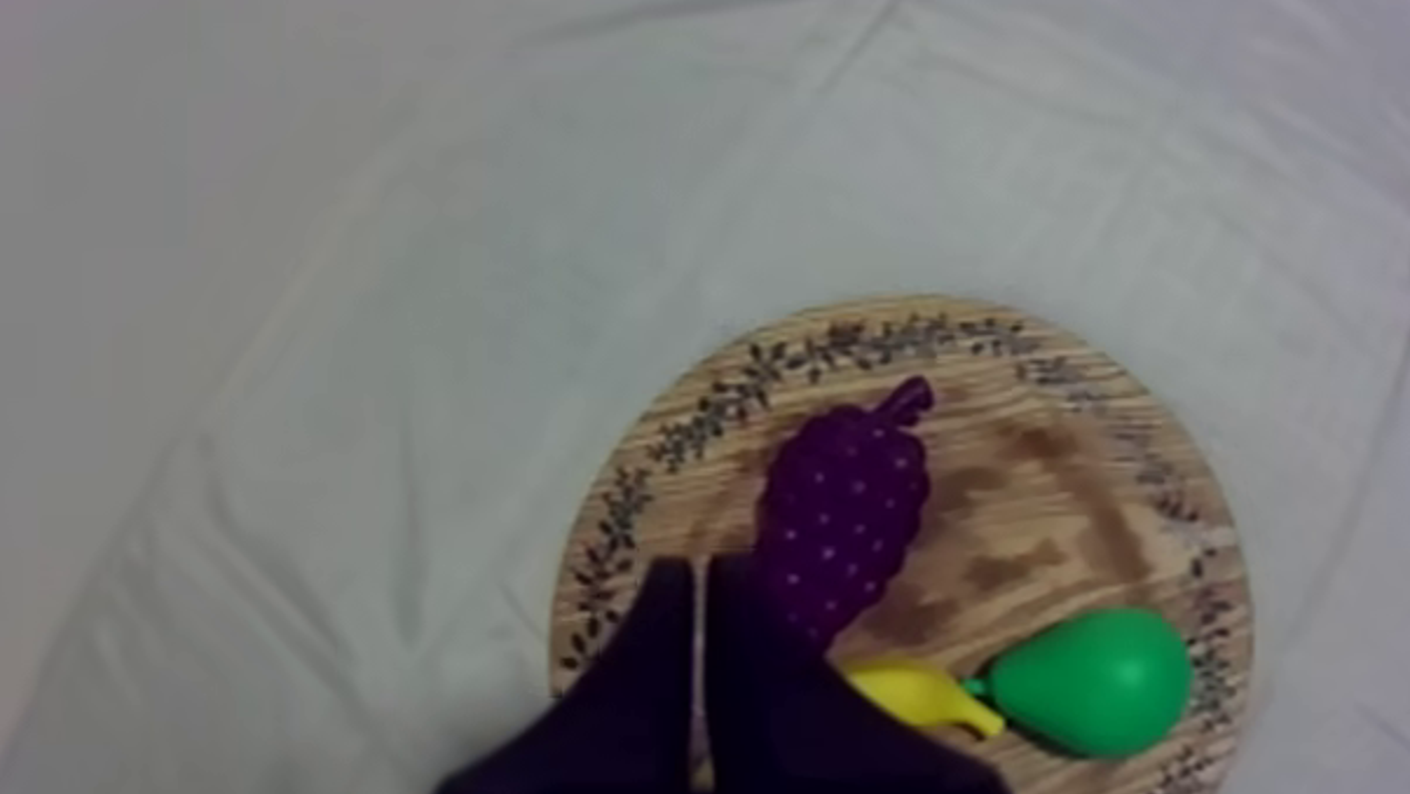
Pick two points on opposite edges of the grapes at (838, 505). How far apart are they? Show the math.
True size ≈ 6.9 cm
Endpoints: (765, 485), (920, 529)
Size in the image = √((920 - 765)² + (529 - 485)²) = 161 px
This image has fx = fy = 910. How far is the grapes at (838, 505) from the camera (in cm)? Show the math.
Distance = focal length · true size / size in the image = 910 · 6.9 / 161 = 39.0 cm
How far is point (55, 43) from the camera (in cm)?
32.0
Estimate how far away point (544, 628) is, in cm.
42.6
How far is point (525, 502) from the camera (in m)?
0.45
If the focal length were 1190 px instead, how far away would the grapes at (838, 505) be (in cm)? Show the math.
Distance = focal length · true size / size in the image = 1190 · 6.9 / 161 = 51.0 cm
